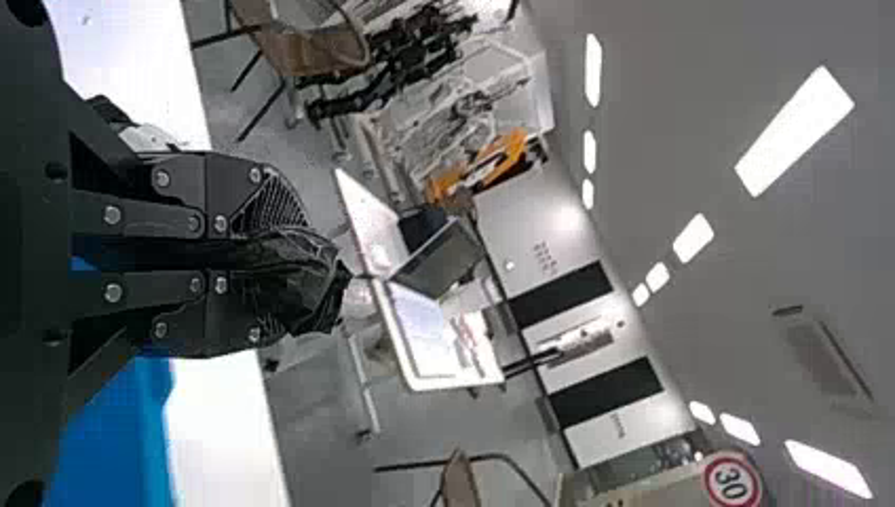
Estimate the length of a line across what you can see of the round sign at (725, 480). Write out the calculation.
Real size ≈ 45.2 cm
Endpoints: (703, 480), (758, 480)
Size in pixels = 758 - 703 = 55 px
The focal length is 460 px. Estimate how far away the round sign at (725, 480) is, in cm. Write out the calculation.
Depth = focal length * real size / size in pixels = 460 * 45.2 / 55 = 378.0 cm
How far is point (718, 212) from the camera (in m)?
4.090
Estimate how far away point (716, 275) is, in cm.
480.3
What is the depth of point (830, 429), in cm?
385.9
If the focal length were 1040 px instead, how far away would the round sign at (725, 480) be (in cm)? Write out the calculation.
Depth = focal length * real size / size in pixels = 1040 * 45.2 / 55 = 854.7 cm
